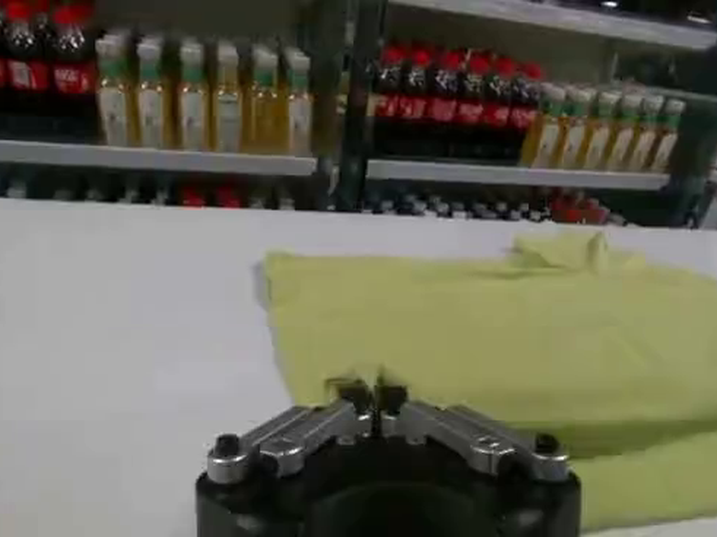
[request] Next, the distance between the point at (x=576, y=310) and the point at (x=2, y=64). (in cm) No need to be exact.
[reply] 100 centimeters.
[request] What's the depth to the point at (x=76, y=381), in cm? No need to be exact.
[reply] 28 centimeters.
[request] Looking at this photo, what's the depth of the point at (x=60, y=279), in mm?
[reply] 375 millimeters.
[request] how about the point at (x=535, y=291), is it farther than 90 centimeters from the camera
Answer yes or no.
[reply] No.
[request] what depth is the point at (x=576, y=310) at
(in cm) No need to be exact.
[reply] 45 centimeters.
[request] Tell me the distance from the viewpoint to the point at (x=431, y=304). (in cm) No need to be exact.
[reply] 42 centimeters.
